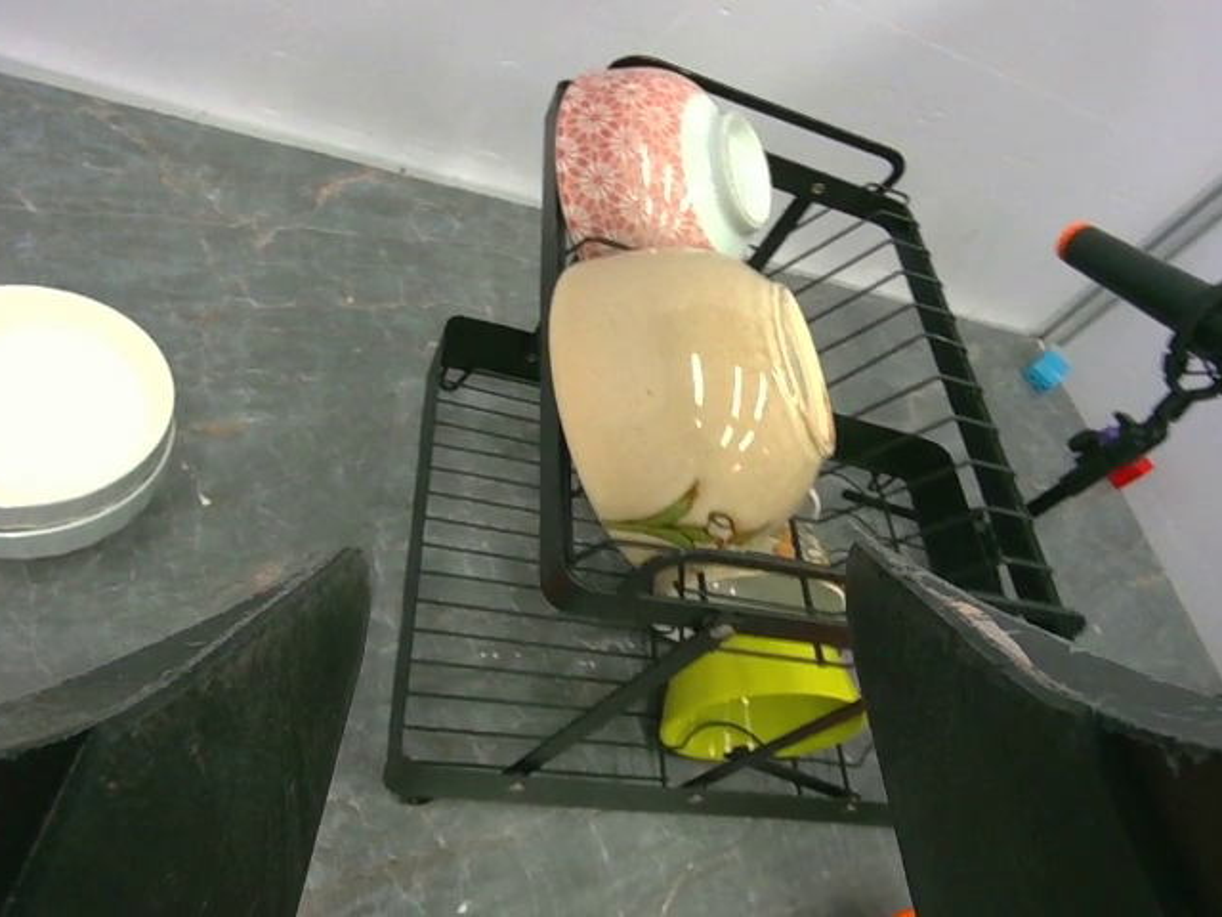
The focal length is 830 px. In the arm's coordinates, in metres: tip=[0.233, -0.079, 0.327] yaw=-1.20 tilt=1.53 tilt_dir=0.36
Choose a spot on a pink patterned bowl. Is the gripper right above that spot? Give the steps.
Pink patterned bowl: pixel (659, 157)
Where the gripper would land: (334, 880)
Gap right in the picture ≈ 0.040 m
Gap up in the picture ≈ 0.207 m
Picture right, in the arm's axes = (cos(yaw), sin(yaw)) = (cos(-1.20), sin(-1.20)) = (0.362, -0.932)
Picture up, in the arm's axes = (-sin(yaw), cos(yaw)) = (0.932, 0.362)
Move = gap right × picture right + gap up × picture up = 0.040 × (0.362, -0.932) + 0.207 × (0.932, 0.362) = (0.207, 0.038) m
New position = tip + move = (0.233, -0.079) + (0.207, 0.038) = (0.440, -0.041) m
Length of the move = √(0.207² + 0.038²) = 0.210 m
Lined up (within 0.02 m)? 0.210 ≥ 0.02, so no
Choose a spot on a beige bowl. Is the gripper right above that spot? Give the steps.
Beige bowl: pixel (8, 386)
Where the gripper would land: (334, 880)
Gap right in the picture ≈ -0.185 m
Gap up in the picture ≈ 0.164 m
Picture right, in the arm's axes = (cos(yaw), sin(yaw)) = (cos(-1.20), sin(-1.20)) = (0.362, -0.932)
Picture up, in the arm's axes = (-sin(yaw), cos(yaw)) = (0.932, 0.362)
Move = gap right × picture right + gap up × picture up = -0.185 × (0.362, -0.932) + 0.164 × (0.932, 0.362) = (0.086, 0.232) m
New position = tip + move = (0.233, -0.079) + (0.086, 0.232) = (0.319, 0.153) m
Length of the move = √(0.086² + 0.232²) = 0.247 m
Lined up (within 0.02 m)? 0.247 ≥ 0.02, so no
